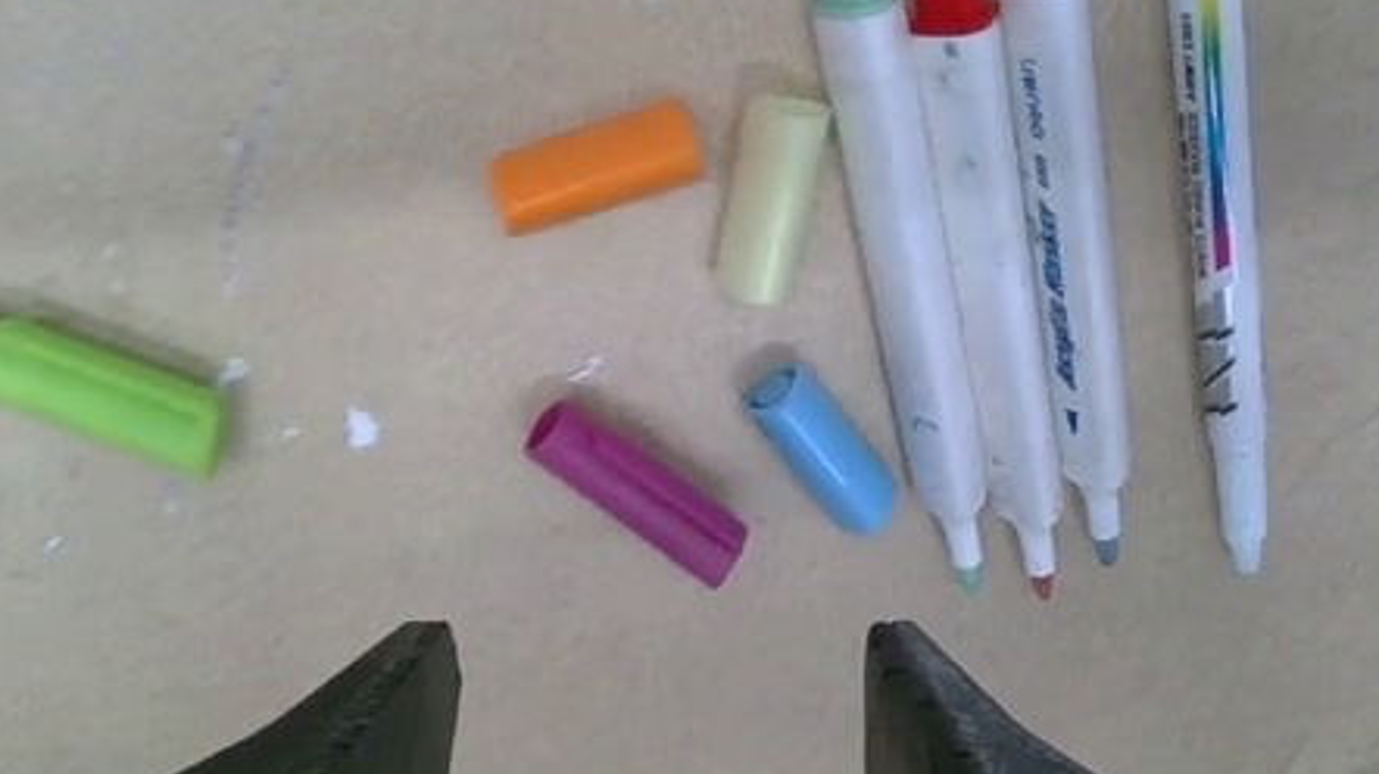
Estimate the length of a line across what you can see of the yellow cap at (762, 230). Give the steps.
True span ≈ 3.1 cm
Opposite edges: (748, 303), (789, 98)
Span in pixels = √((789 − 748)² + (303 − 98)²) = 209 px
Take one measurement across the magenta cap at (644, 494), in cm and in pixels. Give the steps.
True span ≈ 4.1 cm
Opposite edges: (541, 419), (735, 561)
Span in pixels = √((735 − 541)² + (561 − 419)²) = 240 px
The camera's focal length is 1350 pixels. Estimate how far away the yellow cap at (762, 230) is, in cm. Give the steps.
Depth = focal length × true span ÷ span in pixels = 1350 × 3.1 ÷ 209 = 20.0 cm
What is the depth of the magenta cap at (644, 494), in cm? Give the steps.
Depth = focal length × true span ÷ span in pixels = 1350 × 4.1 ÷ 240 = 23.1 cm
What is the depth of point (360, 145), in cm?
19.5
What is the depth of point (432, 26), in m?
0.19
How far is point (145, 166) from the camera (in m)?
0.19
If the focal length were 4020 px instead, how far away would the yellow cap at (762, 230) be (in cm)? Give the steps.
Depth = focal length × true span ÷ span in pixels = 4020 × 3.1 ÷ 209 = 59.6 cm
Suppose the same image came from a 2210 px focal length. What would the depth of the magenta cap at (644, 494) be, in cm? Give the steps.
Depth = focal length × true span ÷ span in pixels = 2210 × 4.1 ÷ 240 = 37.8 cm
